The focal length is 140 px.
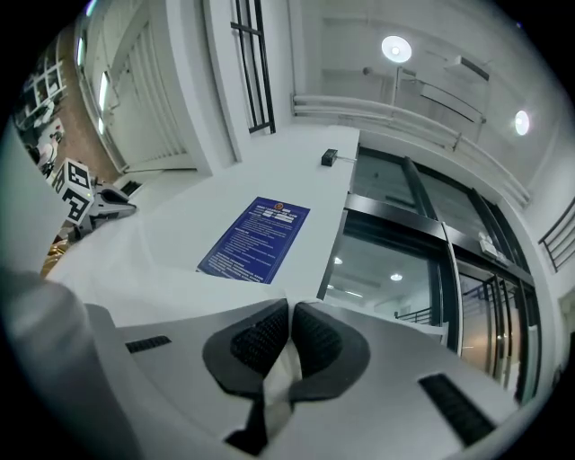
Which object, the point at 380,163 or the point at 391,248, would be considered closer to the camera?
the point at 391,248

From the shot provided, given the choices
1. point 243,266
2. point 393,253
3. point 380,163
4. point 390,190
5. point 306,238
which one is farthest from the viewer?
point 380,163

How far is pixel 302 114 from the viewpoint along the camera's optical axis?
223.8cm

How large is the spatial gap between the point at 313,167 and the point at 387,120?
7.553ft

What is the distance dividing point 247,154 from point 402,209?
1461 mm

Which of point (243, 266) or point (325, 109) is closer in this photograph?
point (243, 266)

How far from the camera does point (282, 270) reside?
0.441 metres

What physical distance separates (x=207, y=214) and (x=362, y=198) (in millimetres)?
1126

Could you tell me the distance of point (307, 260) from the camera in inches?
18.16

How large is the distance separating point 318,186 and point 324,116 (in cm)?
243.2

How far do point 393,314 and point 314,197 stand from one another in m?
0.839

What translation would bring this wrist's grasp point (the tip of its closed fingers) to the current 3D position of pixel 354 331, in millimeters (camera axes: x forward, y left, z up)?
(-49, -39, 2)

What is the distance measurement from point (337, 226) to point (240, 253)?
1.322ft

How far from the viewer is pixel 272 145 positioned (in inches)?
51.85

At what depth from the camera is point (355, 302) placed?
2.290 feet

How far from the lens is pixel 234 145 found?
1018 mm

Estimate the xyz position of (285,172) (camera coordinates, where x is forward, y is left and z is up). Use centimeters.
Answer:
(86.4, 4.8, 39.7)

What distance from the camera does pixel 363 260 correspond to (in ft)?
2.872

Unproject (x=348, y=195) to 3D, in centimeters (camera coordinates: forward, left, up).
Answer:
(106.8, -46.5, 30.8)

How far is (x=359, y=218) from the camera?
98.3 cm

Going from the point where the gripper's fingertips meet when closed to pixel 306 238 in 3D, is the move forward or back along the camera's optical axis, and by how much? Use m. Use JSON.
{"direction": "forward", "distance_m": 0.412}

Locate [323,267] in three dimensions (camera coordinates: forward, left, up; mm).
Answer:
(446, -106, -119)

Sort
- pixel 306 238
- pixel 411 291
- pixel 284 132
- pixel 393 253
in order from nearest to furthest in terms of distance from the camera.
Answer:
pixel 306 238 < pixel 411 291 < pixel 393 253 < pixel 284 132

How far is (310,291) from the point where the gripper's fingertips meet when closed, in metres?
0.324

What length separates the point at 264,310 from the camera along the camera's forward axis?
8.6 cm

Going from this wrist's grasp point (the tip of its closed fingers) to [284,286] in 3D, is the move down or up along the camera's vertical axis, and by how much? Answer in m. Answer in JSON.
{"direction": "down", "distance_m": 0.116}

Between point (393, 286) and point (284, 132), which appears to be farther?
point (284, 132)
